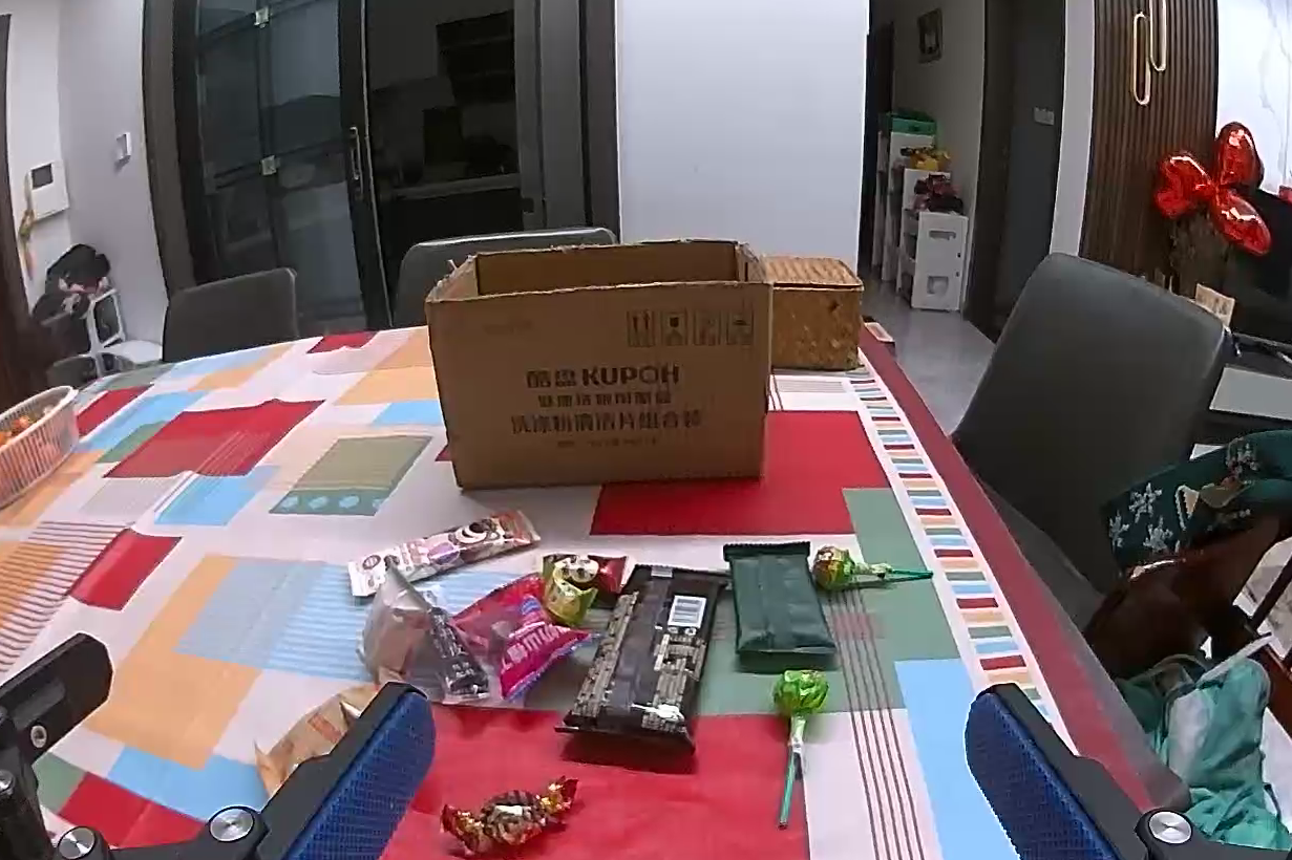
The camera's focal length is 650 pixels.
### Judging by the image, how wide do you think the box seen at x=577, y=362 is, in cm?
22.8

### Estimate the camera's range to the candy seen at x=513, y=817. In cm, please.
22.6

